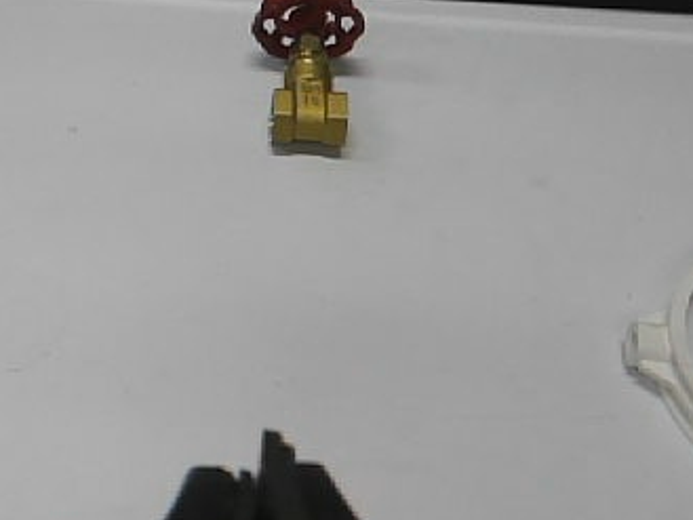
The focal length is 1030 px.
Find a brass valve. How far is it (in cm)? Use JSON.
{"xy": [308, 112], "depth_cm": 45.8}
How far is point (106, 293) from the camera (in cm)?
41.2
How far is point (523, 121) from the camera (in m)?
0.49
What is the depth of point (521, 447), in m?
0.38
